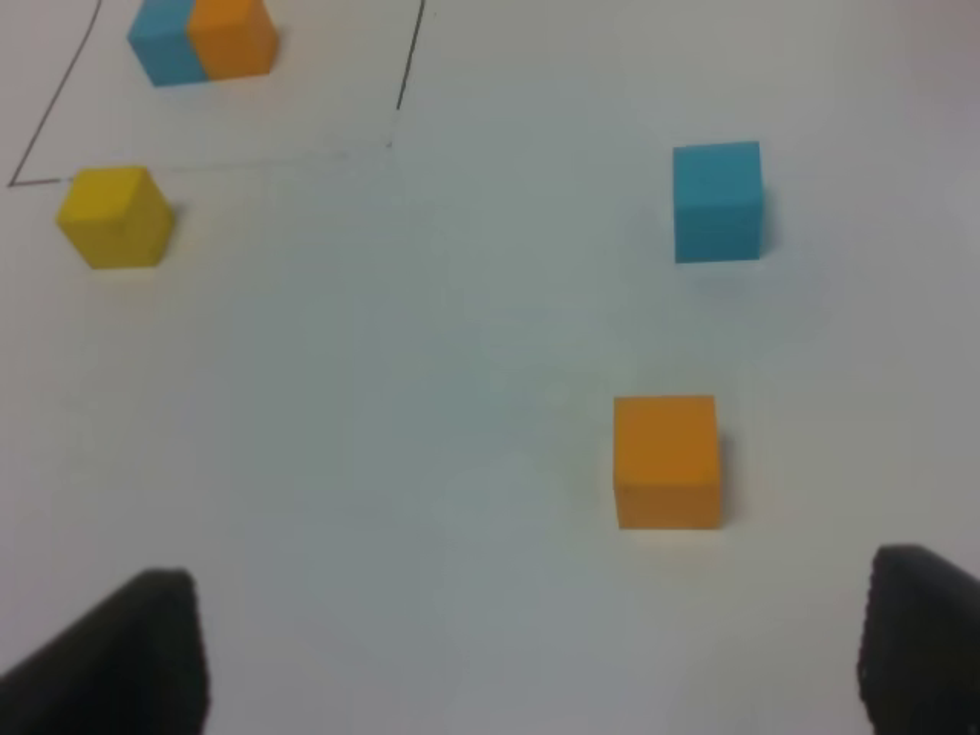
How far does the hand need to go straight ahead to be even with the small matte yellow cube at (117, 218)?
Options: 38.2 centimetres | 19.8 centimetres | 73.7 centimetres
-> 38.2 centimetres
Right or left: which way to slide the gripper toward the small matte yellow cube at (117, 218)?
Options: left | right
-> left
